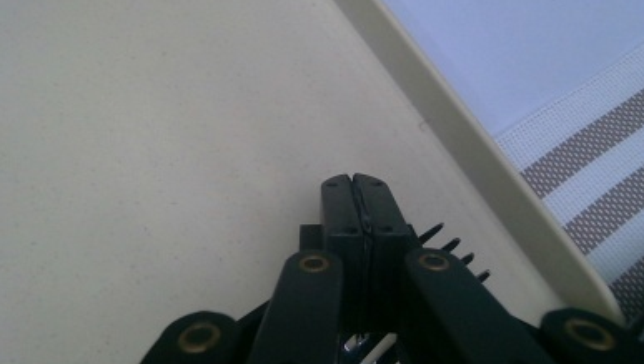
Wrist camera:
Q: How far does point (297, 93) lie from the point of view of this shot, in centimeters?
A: Roughly 13 centimeters from the viewpoint.
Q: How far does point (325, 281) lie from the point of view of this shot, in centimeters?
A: Roughly 6 centimeters from the viewpoint.
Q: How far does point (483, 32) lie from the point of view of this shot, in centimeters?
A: Roughly 15 centimeters from the viewpoint.
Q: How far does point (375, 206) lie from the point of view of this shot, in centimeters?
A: Roughly 8 centimeters from the viewpoint.
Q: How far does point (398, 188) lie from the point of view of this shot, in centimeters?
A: Roughly 12 centimeters from the viewpoint.
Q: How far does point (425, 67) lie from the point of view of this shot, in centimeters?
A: Roughly 12 centimeters from the viewpoint.
